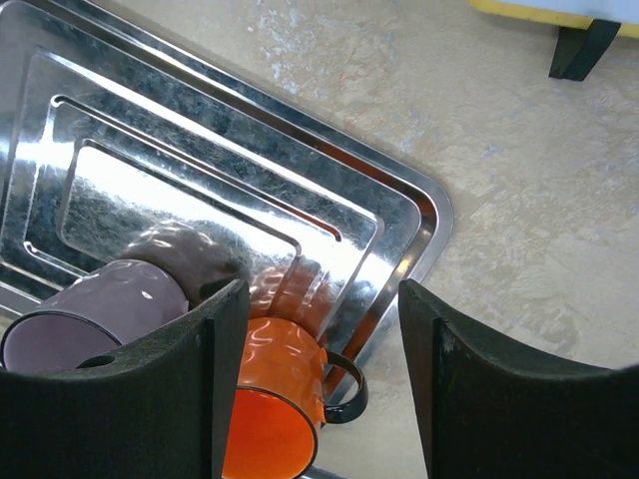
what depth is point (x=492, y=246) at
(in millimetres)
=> I'd estimate 280 millimetres.
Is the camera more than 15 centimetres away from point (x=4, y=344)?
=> Yes
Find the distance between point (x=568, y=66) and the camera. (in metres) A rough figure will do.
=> Somewhere near 0.21 metres.
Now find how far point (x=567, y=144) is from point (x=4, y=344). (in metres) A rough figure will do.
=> They're about 0.37 metres apart.
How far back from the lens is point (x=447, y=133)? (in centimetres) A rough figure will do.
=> About 25 centimetres.
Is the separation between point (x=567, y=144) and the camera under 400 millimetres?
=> Yes
